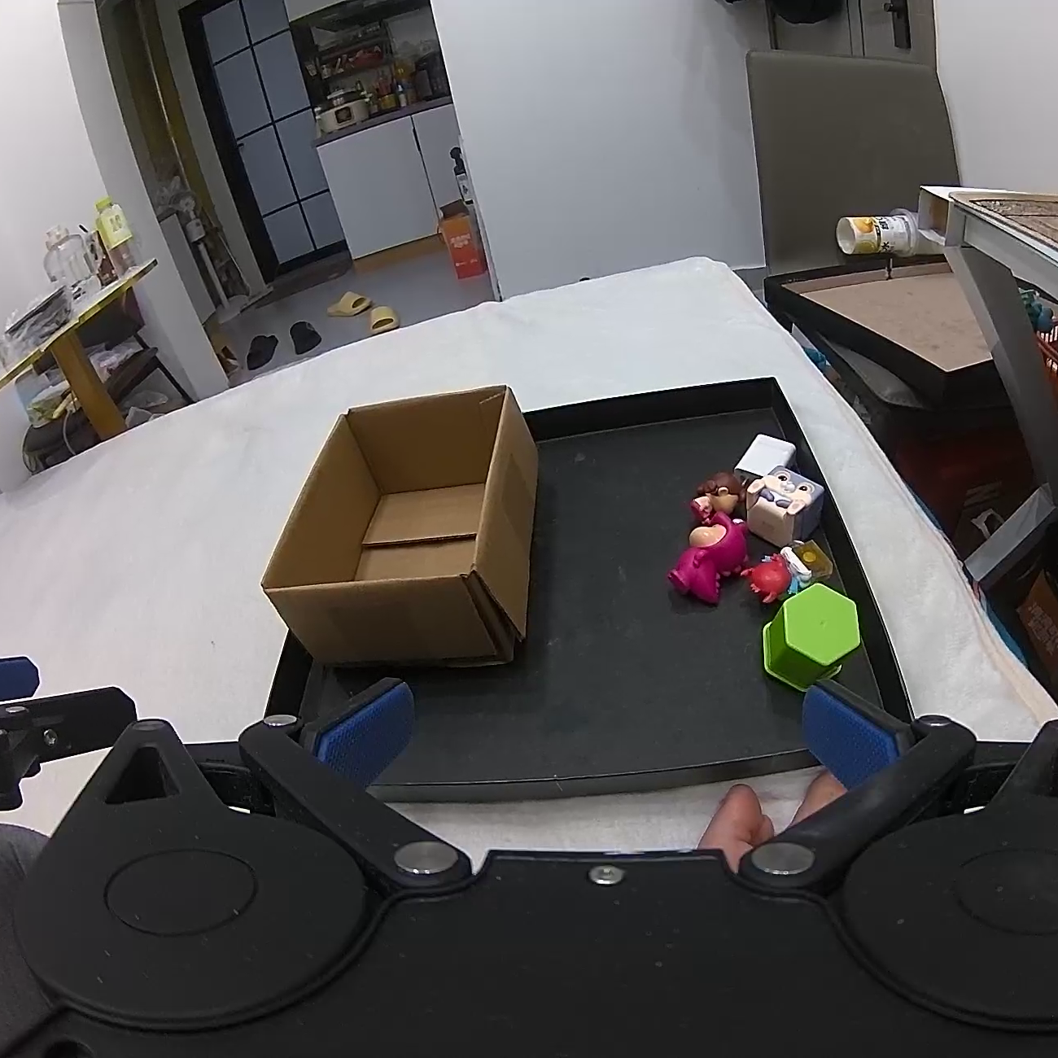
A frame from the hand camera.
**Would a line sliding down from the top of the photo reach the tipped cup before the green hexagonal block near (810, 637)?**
yes

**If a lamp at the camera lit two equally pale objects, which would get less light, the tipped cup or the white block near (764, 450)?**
the tipped cup

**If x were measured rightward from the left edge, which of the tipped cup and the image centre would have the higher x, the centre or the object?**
the object

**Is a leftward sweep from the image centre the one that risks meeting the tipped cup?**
no

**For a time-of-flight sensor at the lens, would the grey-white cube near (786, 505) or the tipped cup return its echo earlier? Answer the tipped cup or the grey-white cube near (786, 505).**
the grey-white cube

